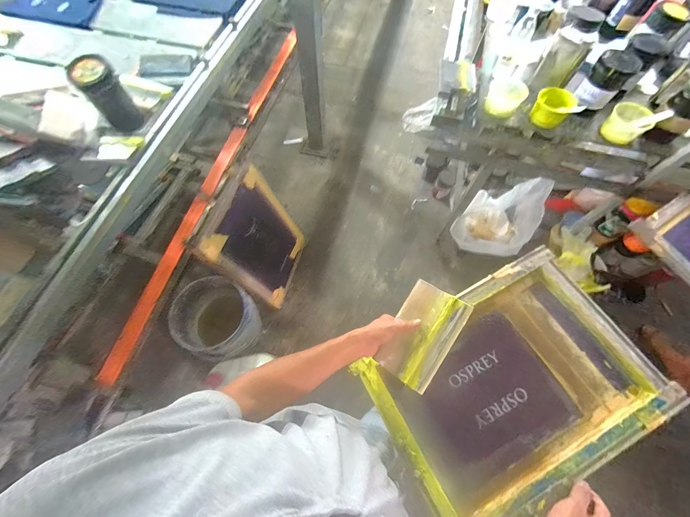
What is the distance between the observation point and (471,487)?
560 mm

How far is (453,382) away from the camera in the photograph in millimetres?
647

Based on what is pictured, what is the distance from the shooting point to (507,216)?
156.8cm

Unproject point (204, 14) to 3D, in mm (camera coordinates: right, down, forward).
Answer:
(-627, -1089, 1292)

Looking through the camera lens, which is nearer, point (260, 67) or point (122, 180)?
point (122, 180)

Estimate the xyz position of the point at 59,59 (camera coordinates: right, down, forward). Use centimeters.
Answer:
(-107.9, -75.4, 109.5)

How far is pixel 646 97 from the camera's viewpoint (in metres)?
0.963

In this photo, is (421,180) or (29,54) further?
(421,180)

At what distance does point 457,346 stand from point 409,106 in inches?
74.36

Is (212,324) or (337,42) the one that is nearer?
(212,324)

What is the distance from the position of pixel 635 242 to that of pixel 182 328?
1902 mm

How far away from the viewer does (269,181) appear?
69.70 inches

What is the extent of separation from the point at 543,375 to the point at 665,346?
4.309 feet

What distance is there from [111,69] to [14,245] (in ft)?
1.693

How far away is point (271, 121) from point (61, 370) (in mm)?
1724

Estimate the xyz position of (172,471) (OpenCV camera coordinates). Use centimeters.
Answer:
(-14.0, 17.3, 23.5)

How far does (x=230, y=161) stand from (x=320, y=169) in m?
0.728

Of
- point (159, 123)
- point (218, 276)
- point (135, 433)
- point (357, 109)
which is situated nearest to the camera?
point (135, 433)

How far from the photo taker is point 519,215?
4.756 feet

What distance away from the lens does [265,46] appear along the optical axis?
2002 mm

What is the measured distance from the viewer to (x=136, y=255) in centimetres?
135.8

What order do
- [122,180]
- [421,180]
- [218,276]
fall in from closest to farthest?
[122,180] → [218,276] → [421,180]

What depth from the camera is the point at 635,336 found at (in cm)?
140.7
